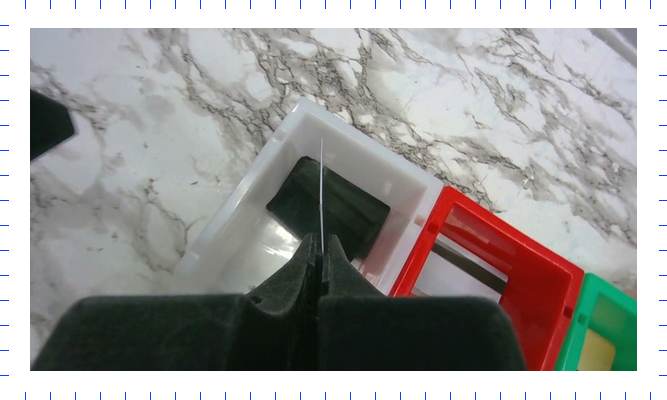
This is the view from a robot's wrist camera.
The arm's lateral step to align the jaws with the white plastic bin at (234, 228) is six centimetres to the left.
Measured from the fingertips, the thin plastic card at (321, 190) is thirteen centimetres away.
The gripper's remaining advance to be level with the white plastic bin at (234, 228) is four centimetres.
